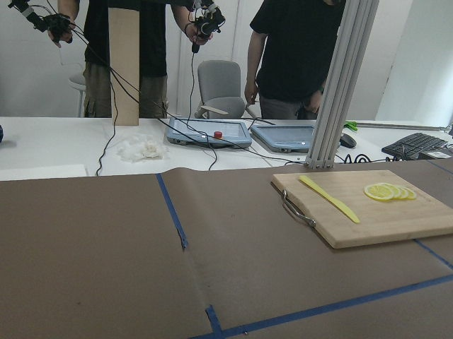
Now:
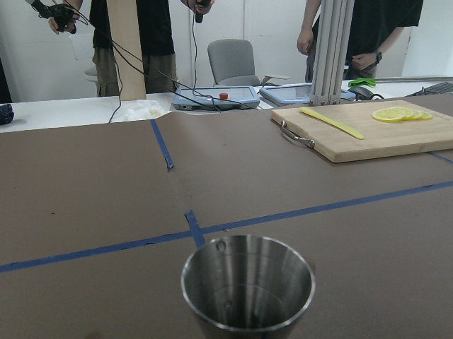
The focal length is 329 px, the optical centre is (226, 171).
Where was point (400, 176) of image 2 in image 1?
[392, 269]
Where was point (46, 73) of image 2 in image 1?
[28, 74]
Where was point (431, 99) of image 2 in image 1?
[412, 168]
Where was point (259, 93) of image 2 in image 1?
[249, 129]
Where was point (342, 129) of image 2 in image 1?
[339, 208]
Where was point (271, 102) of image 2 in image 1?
[261, 142]
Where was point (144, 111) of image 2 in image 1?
[140, 147]
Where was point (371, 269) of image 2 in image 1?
out of view
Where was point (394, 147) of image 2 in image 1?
[386, 236]
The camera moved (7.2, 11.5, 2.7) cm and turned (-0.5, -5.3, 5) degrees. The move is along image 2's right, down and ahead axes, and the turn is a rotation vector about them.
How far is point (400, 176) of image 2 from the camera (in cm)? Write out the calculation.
In image 1: (392, 269)
Lens distortion: small
With the camera's turn undone = (392, 269) rotated by (0.5, 5.3, -5) degrees = (440, 254)
Disparity in y = 254 − 176 = 78 px
Pixels from centre = 254 − 171 = 83 px
Depth = (focal length × move down − pixels from centre × move ahead) ÷ disparity = (329 × 11.5 − 83 × 2.7) ÷ 78 = (3783.5 − 224.1) ÷ 78 = 3559.4 ÷ 78 = 45.6 cm
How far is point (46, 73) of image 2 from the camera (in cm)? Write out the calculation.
In image 1: (28, 74)
Lens distortion: small
With the camera's turn undone = (28, 74) rotated by (0.5, 5.3, -5) degrees = (60, 91)
Disparity in y = 91 − 73 = 18 px
Pixels from centre = 91 − 171 = -80 px
Depth = (focal length × move down − pixels from centre × move ahead) ÷ disparity = (329 × 11.5 − (-80) × 2.7) ÷ 18 = (3783.5 − (-216)) ÷ 18 = 3999.5 ÷ 18 = 222.2 cm
